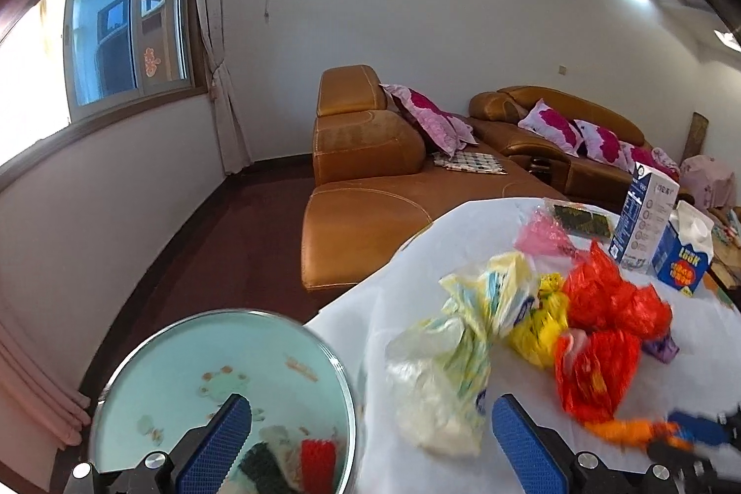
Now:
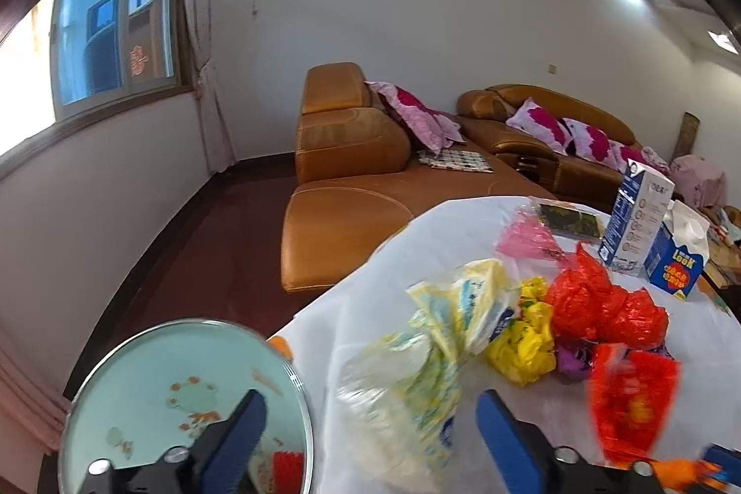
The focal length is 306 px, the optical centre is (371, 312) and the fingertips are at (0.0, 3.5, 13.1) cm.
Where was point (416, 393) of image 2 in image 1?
[453, 369]
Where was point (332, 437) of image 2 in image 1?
[375, 412]
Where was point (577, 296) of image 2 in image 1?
[589, 289]
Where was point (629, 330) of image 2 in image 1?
[636, 322]
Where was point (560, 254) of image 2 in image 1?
[574, 251]
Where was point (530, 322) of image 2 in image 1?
[549, 310]
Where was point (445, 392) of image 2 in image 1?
[478, 367]
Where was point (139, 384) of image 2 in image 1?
[171, 374]
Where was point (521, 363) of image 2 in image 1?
[542, 348]
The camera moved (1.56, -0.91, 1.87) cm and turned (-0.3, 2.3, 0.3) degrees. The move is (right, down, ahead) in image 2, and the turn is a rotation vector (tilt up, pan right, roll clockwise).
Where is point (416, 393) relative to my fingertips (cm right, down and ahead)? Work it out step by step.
Match in image 1: (453, 369)
Lens distortion: small
With the camera's turn undone = (453, 369) rotated by (0.3, -2.3, -0.3) degrees = (440, 366)
Disparity in y = 366 - 393 = -27 px
Pixels from centre = 366 - 312 = 54 px
Depth = (focal length · move down - pixels from centre · move ahead) / disparity = (306 · (-0.91) - 54 · 1.87) / (-27) = (-278.46 - 100.98) / (-27) = -379.44 / (-27) = 14.1 cm
Right of the camera = (x - centre x) · depth / focal length = (416 - 371) · 14.1 / 306 = 2.1 cm
Down from the camera = (y - centre y) · depth / focal length = (393 - 312) · 14.1 / 306 = 3.7 cm
Offset = (right, down, depth) - fingertips = (2.1, 3.7, 14.1) - (0.0, 3.5, 13.1) = (2.1, 0.2, 1.0) cm
Between the fingers? maybe
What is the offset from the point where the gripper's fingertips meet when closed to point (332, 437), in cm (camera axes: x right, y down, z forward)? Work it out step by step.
Match in image 1: (375, 412)
Lens distortion: too large to triangulate
Depth by eye ≈ 15.1 cm
Right of the camera ≈ -2.1 cm
Down from the camera ≈ 6.6 cm
Offset = (right, down, depth) - fingertips = (-2.1, 6.6, 15.1) - (0.0, 3.5, 13.1) = (-2.1, 3.1, 2.0) cm
Between the fingers? no
